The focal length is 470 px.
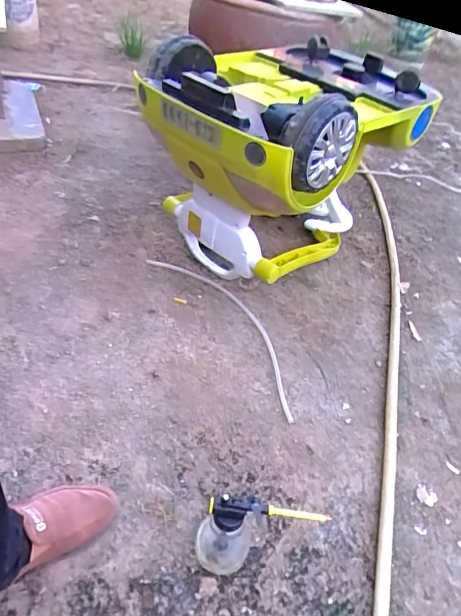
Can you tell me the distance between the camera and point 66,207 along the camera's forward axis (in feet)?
4.56

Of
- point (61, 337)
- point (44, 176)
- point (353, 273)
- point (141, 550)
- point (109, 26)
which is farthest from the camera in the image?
point (109, 26)

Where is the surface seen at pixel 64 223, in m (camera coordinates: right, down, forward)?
(-0.472, -0.241, 1.328)

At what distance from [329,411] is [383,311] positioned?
12.23 inches

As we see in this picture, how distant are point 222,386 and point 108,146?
43.11 inches

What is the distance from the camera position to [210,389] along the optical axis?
912 millimetres

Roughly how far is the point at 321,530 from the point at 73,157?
1418mm

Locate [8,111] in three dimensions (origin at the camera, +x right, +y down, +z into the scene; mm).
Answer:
(-895, -789, 1886)

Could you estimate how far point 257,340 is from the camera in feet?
3.30

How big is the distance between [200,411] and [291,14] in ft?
2.98

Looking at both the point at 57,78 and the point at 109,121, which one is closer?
the point at 109,121

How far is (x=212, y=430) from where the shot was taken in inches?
33.50

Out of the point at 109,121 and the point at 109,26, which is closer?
the point at 109,121

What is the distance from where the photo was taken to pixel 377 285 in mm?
1131

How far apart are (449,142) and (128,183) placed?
1063mm

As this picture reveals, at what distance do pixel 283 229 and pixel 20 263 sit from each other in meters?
0.69

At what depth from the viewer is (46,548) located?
0.64 m

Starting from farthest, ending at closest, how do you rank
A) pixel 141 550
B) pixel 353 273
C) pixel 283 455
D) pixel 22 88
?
pixel 22 88, pixel 353 273, pixel 283 455, pixel 141 550

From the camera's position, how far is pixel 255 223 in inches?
50.06

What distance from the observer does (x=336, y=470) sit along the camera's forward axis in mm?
807

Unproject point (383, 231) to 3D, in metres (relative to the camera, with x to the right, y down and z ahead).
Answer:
(0.408, -0.205, 1.250)

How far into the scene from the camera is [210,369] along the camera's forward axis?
94.9 cm

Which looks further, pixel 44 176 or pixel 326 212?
pixel 44 176
